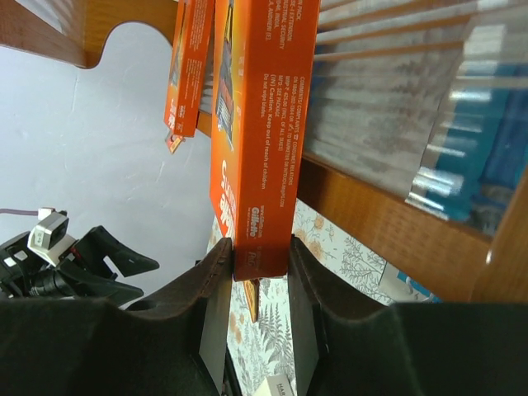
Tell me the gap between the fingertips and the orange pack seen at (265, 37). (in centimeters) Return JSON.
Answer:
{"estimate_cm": 8.5}
